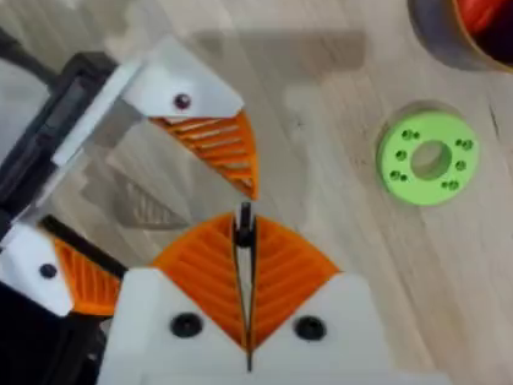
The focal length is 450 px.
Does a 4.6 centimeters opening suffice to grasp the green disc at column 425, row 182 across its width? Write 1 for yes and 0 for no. 0
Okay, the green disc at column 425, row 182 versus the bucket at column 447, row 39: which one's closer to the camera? The bucket
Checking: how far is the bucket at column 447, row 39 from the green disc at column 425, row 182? ~131 millimeters
